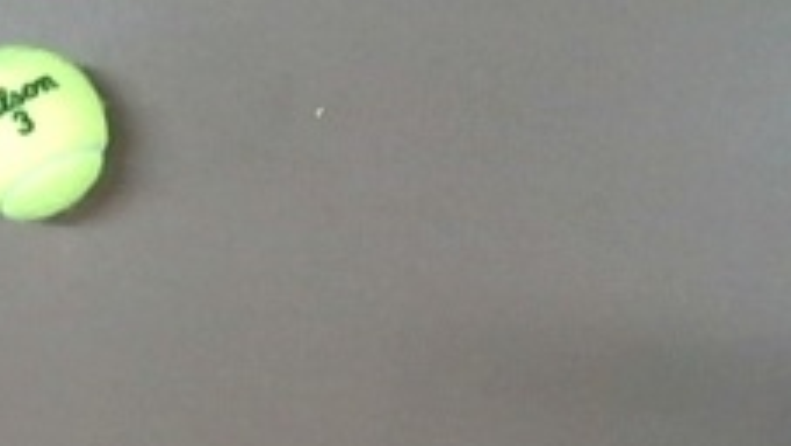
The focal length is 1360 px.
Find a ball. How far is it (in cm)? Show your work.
Position in the image: (22, 109)
Opposite edges: (20, 47), (20, 217)
Size in the image = 217 - 47 = 170 px
True size ~ 6.7 cm
Depth = focal length * true size / size in the image = 1360 * 6.7 / 170 = 53.6 cm
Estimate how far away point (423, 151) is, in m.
0.581
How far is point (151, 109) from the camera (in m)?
0.580
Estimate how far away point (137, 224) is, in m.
0.589
